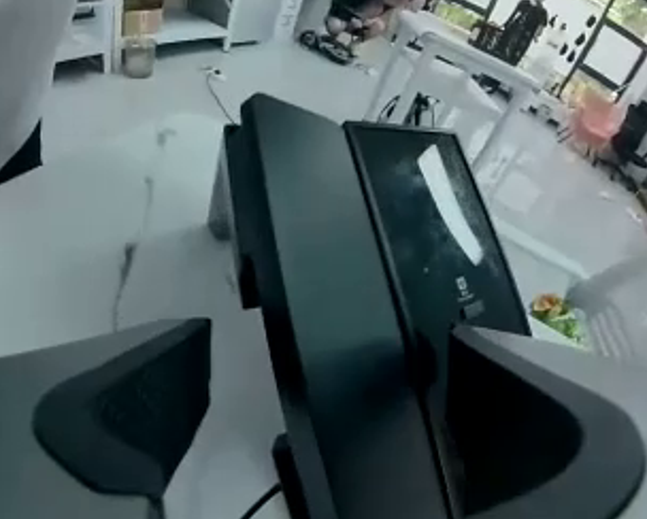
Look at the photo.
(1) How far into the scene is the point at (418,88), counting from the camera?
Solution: 3.9 feet.
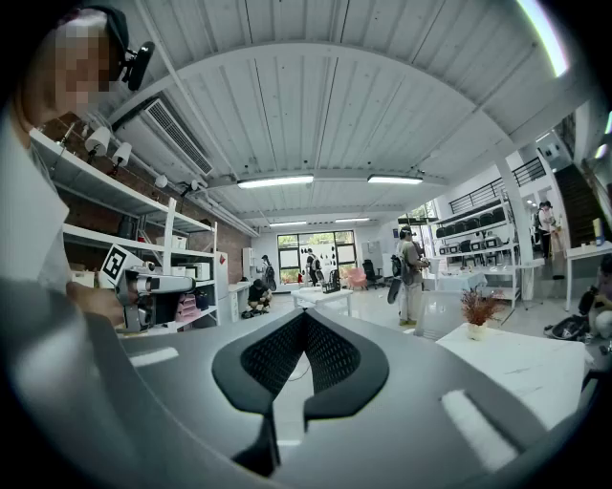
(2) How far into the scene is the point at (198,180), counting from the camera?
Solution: 6.0 feet.
